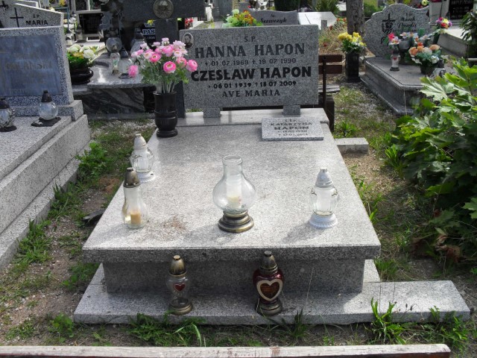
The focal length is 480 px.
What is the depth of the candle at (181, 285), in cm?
196.7
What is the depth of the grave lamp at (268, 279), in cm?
189.7
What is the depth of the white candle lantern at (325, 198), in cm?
207.9
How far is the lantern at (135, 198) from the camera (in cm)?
212.5
